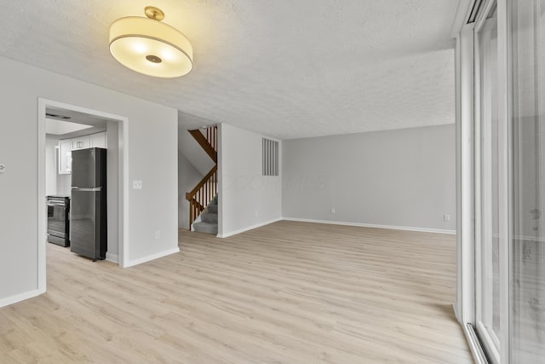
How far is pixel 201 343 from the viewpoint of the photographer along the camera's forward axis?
1.72 m

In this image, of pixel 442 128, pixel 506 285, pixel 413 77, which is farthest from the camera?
pixel 442 128

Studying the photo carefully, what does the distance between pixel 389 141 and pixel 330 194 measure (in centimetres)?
201

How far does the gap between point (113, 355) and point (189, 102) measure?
314cm

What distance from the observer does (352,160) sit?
6.37 m

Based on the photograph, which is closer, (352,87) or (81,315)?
(81,315)

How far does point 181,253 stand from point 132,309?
1747mm

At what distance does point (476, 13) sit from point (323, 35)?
106 cm

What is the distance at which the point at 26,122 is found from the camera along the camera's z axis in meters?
2.41

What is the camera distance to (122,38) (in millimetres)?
1565

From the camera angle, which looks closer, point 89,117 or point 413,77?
point 413,77

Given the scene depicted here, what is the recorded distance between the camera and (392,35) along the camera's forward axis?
1985mm

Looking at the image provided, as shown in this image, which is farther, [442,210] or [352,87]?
[442,210]

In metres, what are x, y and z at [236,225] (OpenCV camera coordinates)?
(-0.82, 0.99, 5.40)

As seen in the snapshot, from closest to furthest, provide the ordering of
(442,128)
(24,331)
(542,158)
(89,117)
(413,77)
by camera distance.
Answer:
(542,158) < (24,331) < (413,77) < (89,117) < (442,128)

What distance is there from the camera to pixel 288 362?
153cm

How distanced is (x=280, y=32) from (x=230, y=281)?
260 centimetres

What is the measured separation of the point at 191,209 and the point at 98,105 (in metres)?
3.37

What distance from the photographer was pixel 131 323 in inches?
77.0

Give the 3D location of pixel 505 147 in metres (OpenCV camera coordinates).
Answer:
(1.14, -0.17, 1.16)

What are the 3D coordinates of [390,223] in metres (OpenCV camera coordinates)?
(2.96, 1.05, 5.95)

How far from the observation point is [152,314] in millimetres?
2086

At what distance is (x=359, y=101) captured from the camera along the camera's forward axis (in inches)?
145
